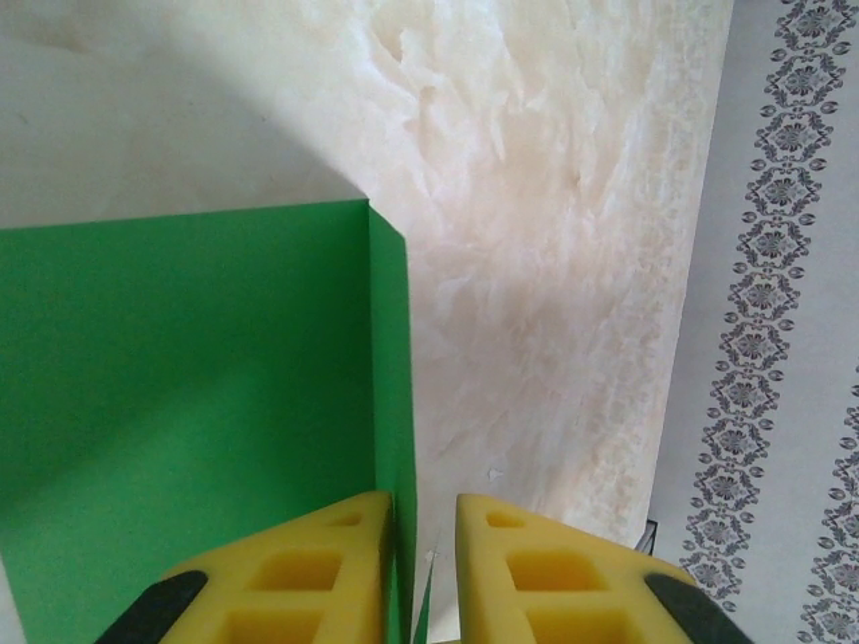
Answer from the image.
Advance the TCP 0.06 metres along its approach direction: would it remain short of the green paper at (207, 388)? Yes or no?
=> No
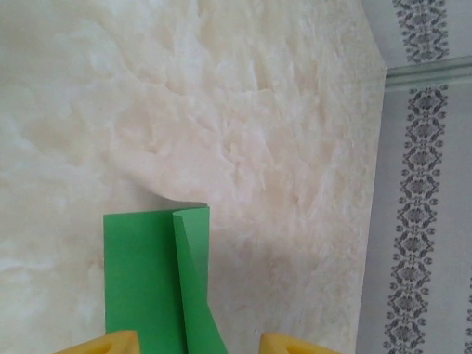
Advance the TCP 0.099 metres along its approach direction: would it remain short of the green paper sheet at (156, 251)? Yes or no?
=> Yes
